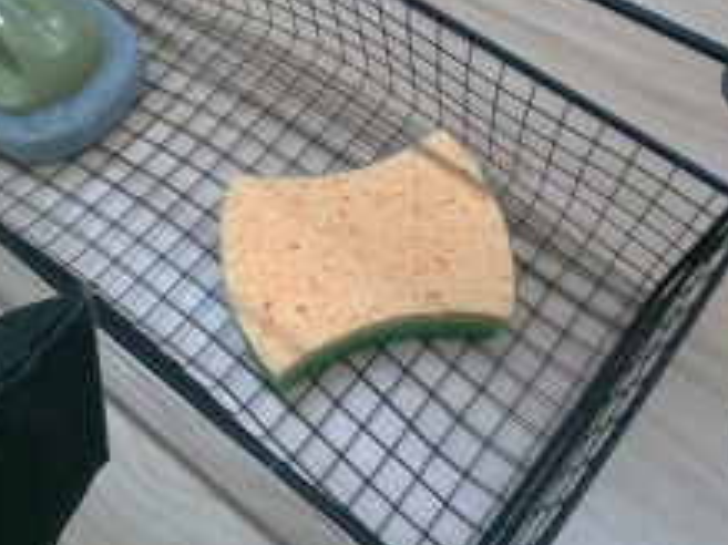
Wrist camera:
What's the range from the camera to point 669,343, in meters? 0.188 meters
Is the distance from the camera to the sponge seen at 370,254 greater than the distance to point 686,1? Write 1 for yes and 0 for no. 0
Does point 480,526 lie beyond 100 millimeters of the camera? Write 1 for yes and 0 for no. 1
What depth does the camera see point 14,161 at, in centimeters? 30.7 centimeters
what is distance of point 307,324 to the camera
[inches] 9.5 inches
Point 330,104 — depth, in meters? 0.317 meters
